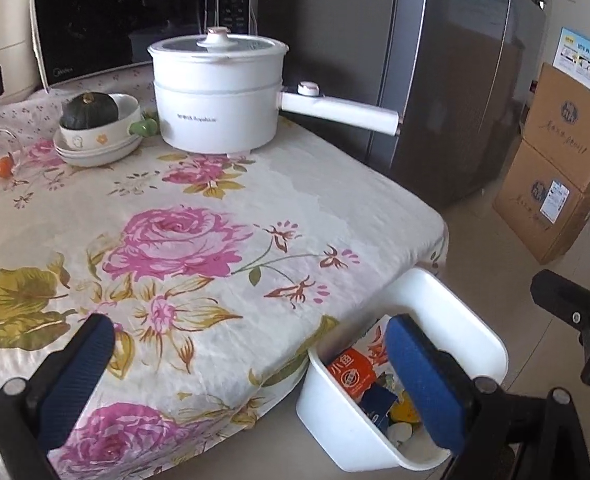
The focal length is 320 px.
- I'd like the distance from the camera to pixel [161, 83]. Don't use digits.
- forty-three centimetres
- Compute the depth of pixel [34, 293] in camera coordinates. Don't use digits.
- twenty-seven centimetres
- For this image, determine the depth of pixel [249, 422]. Don't use digits.
- thirty-seven centimetres
- How far is pixel [218, 272] from me, looking through this camera? Don't use digits.
- thirty-three centimetres
